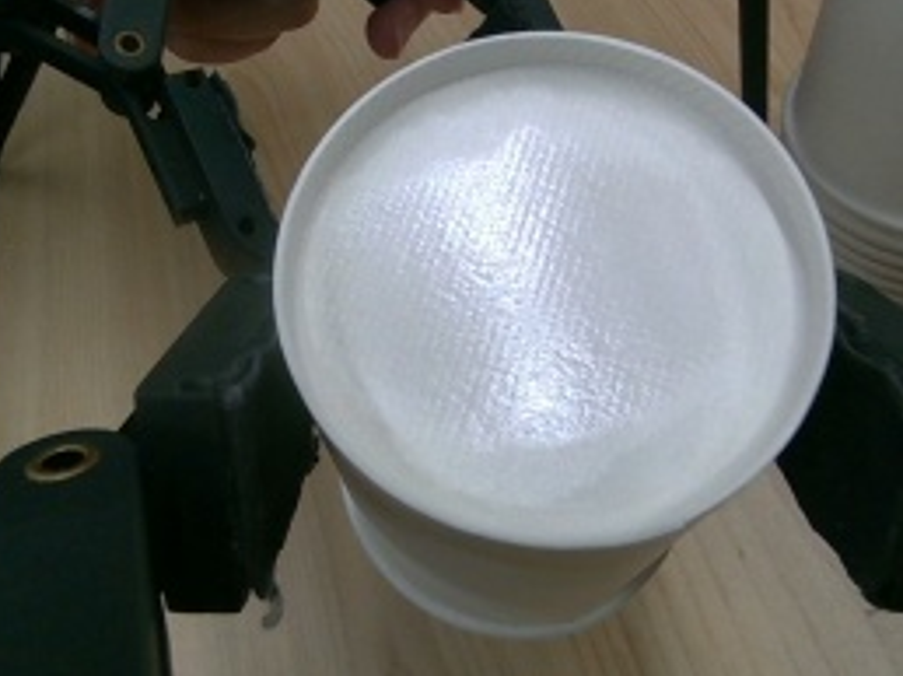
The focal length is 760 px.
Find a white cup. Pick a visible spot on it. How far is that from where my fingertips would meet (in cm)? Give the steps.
Where the fingertips would meet: pixel (535, 313), depth ≈ 11.2 cm
White cup: pixel (554, 288), depth ≈ 8.0 cm
Forward = object depth − fingertip depth = 8.0 − 11.2 = -3.2 cm
Right of the fingertips ≈ 0.0 cm
Down from the fingertips ≈ -0.4 cm
Straight-line distance = √(forward² + right² + down²) = √((-3.2)² + 0.0² + (-0.4)²) = 3.2 cm
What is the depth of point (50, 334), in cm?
29.7
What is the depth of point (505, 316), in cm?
7.9
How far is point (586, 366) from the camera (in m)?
0.076
